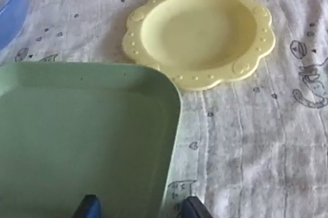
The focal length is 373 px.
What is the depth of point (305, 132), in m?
0.182
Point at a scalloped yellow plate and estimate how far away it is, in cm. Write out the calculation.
Pixel: (200, 33)
Edge pixels: (122, 52), (272, 21)
Apparent size = √((272 - 122)² + (52 - 21)²) = 153 px
Physical size ≈ 9.8 cm
Depth = focal length · physical size / apparent size = 373 · 9.8 / 153 = 23.9 cm
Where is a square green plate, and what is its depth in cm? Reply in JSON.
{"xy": [63, 145], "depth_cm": 18.2}
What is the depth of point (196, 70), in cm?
22.0
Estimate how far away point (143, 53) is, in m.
0.231
